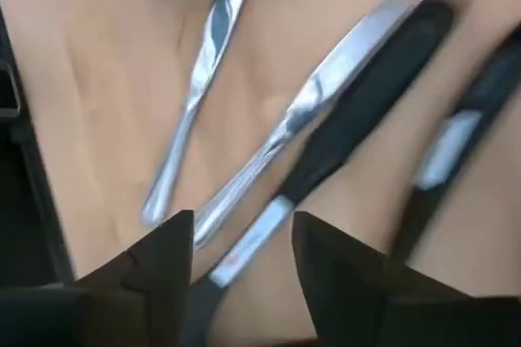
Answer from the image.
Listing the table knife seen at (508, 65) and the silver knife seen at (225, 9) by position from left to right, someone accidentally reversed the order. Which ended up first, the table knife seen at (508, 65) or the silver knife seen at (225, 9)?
the table knife

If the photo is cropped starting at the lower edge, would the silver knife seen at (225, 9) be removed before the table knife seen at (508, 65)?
no

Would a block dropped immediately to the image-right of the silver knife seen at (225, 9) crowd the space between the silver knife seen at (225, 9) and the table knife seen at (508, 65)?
yes

